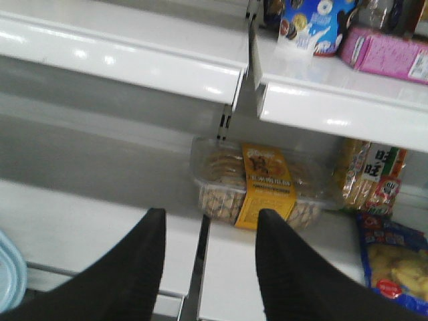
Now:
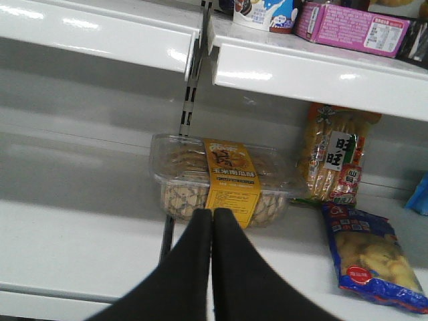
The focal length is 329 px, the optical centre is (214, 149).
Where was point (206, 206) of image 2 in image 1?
[242, 210]
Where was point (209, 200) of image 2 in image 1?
[245, 204]
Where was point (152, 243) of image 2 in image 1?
[190, 240]
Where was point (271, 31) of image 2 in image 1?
[314, 55]
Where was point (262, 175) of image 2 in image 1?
[298, 184]
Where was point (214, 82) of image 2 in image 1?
[259, 118]
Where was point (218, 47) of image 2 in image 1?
[265, 85]
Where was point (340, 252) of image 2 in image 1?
[372, 264]
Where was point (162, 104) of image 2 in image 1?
[203, 107]
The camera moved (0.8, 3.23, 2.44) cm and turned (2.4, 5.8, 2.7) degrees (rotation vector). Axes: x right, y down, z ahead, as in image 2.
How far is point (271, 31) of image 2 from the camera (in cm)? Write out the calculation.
In image 1: (314, 55)
Lens distortion: small
Without the rotation = (314, 55) rotated by (-2.4, -5.8, -2.7) degrees = (274, 68)
Parallax in y = 68 − 31 = 37 px
Pixels from centre = 68 − 149 = -81 px
Depth = (focal length × move down − pixels from centre × move ahead) ÷ parallax = (329 × 3.23 − (-81) × 2.44) ÷ 37 = (1062.67 − (-197.64)) ÷ 37 = 1260.31 ÷ 37 = 34.1 cm
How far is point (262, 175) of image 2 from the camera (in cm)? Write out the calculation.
In image 1: (298, 184)
Lens distortion: small
Without the rotation = (298, 184) rotated by (-2.4, -5.8, -2.7) degrees = (265, 194)
Parallax in y = 194 − 175 = 19 px
Pixels from centre = 194 − 149 = 45 px
Depth = (focal length × move down − pixels from centre × move ahead) ÷ parallax = (329 × 3.23 − 45 × 2.44) ÷ 19 = (1062.67 − 109.8) ÷ 19 = 952.87 ÷ 19 = 50.2 cm
